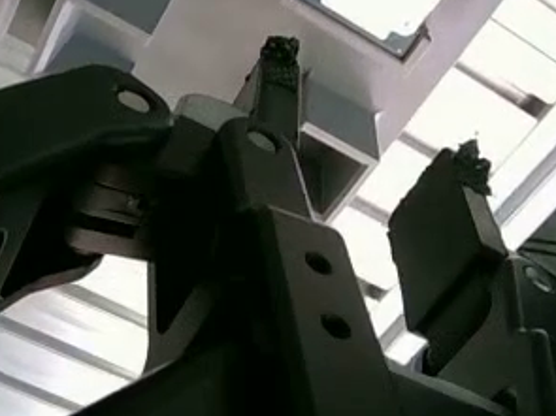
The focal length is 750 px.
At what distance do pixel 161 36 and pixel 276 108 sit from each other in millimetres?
179

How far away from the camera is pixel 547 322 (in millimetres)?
112

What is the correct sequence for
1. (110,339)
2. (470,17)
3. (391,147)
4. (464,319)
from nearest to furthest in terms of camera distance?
(464,319)
(470,17)
(391,147)
(110,339)

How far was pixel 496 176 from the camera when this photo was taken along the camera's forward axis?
1.086 feet

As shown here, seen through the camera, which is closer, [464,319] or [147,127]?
[147,127]

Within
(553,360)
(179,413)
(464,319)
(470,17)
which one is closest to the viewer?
(179,413)

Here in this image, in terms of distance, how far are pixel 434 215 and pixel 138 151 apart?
0.215 feet

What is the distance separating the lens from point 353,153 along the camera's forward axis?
275 millimetres

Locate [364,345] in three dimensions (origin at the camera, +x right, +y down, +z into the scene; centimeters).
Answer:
(0.9, 1.5, 8.1)

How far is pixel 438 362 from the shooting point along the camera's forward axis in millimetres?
126

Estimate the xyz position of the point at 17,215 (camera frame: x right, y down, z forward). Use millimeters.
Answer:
(-32, 1, 94)

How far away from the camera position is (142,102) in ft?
0.363

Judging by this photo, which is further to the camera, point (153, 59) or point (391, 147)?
point (391, 147)

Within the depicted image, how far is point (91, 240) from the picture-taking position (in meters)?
0.108

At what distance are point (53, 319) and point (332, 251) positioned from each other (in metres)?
0.325

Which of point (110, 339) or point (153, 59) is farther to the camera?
point (110, 339)

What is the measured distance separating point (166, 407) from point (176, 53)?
0.795ft

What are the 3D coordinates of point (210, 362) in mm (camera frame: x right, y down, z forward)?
(-7, 16, 79)

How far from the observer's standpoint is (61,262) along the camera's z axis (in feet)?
0.353

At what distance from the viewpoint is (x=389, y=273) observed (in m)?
0.366

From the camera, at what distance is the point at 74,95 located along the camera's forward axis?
0.342ft

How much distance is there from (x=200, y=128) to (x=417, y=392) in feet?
0.176

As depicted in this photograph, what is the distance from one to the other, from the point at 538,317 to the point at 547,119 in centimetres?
22.3
